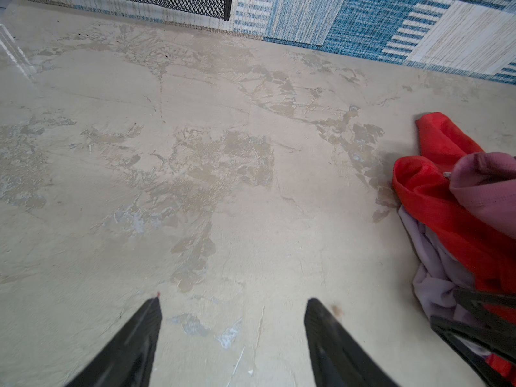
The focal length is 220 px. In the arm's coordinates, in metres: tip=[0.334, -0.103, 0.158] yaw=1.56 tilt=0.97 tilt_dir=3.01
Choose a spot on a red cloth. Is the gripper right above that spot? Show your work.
Red cloth: at (423, 194)
Spot straight below the gripper: (206, 313)
Gap right in the picture ~ 0.271 m
Gap up in the picture ~ 0.123 m
Picture right, in the arm's axes = (cos(yaw), sin(yaw)) = (cos(1.56), sin(1.56)) = (0.011, 1.000)
Picture up, in the arm's axes = (-sin(yaw), cos(yaw)) = (-1.000, 0.011)
Move = gap right * picture right + gap up * picture up = 0.271 * (0.011, 1.000) + 0.123 * (-1.000, 0.011) = (-0.120, 0.272) m
Target = tip + move = (0.334, -0.103) + (-0.120, 0.272) = (0.214, 0.169) m
Distance to move = sqrt((-0.120)**2 + 0.272**2) = 0.297 m
Lined up (within 0.02 m)? 0.297 >= 0.02, so no
